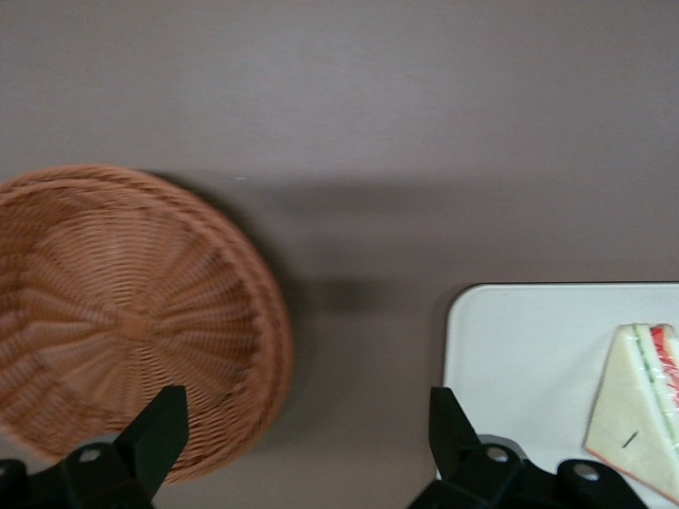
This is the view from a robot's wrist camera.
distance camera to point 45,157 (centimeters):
34.9
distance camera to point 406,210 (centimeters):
35.9
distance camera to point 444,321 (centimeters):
38.9
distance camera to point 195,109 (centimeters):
33.7
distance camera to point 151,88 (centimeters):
33.3
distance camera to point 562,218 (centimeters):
36.0
